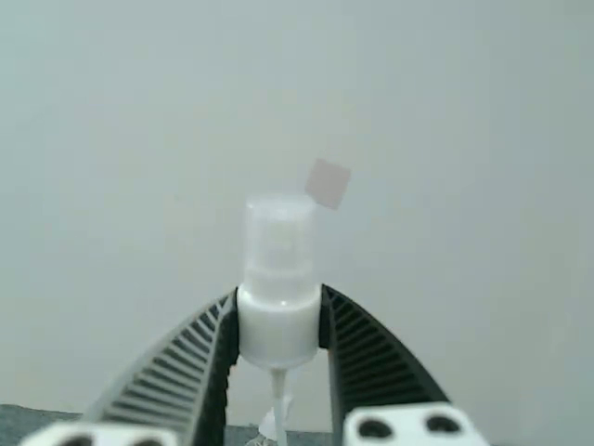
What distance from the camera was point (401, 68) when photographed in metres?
0.537

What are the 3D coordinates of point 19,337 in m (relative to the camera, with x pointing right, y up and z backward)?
(-0.348, -0.140, -0.529)

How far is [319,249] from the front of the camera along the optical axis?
0.572 metres

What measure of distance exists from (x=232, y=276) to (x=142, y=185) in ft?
0.526

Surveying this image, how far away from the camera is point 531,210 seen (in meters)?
0.608

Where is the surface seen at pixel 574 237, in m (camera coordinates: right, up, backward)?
(0.417, -0.017, -0.627)

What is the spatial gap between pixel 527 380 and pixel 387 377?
2.391ft

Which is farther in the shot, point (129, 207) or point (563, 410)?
point (563, 410)

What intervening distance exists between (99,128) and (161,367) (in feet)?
1.527

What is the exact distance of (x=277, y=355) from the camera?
0.120 meters

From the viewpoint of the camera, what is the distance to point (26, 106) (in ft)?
1.539

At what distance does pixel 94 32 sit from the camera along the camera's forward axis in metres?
0.467

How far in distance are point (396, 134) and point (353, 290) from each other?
0.732 feet

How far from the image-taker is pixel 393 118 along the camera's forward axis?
552mm

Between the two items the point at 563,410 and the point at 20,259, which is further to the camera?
the point at 563,410

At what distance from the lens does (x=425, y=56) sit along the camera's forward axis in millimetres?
533

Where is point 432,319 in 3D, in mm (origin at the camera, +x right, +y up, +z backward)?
(204, -139, -629)

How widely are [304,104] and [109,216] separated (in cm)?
27.7

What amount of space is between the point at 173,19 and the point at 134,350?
1.352 ft

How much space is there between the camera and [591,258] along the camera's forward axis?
0.639m
